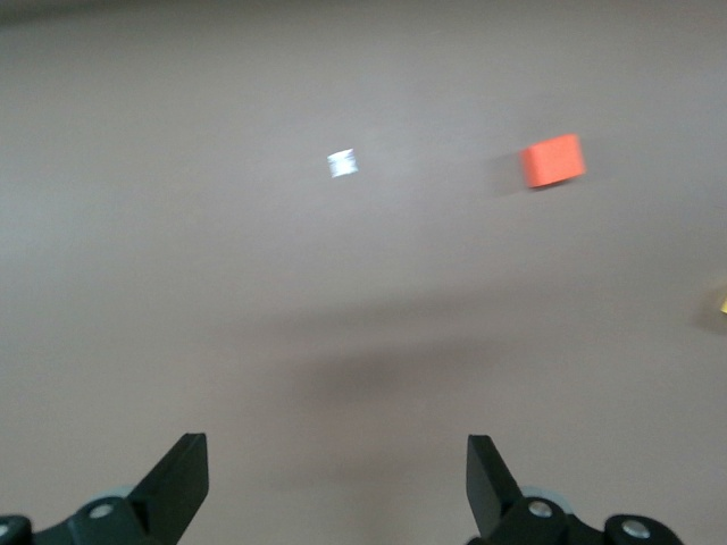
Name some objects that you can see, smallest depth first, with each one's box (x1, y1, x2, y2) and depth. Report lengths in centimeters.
orange block: [520, 134, 586, 187], 51.8 cm
small white square: [328, 149, 358, 178], 57.0 cm

